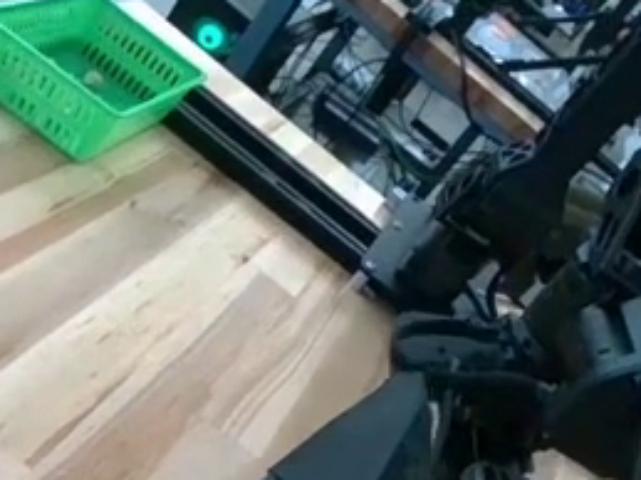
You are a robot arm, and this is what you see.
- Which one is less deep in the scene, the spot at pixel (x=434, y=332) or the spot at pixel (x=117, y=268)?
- the spot at pixel (x=434, y=332)
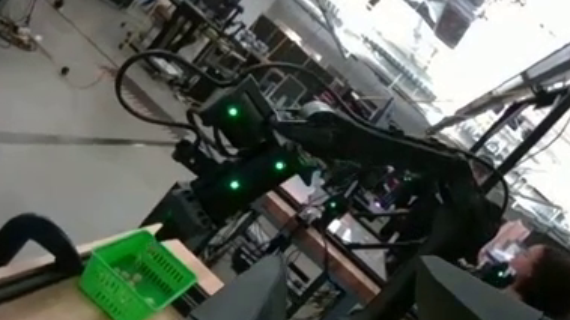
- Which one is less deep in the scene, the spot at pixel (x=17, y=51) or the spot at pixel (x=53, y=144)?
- the spot at pixel (x=53, y=144)
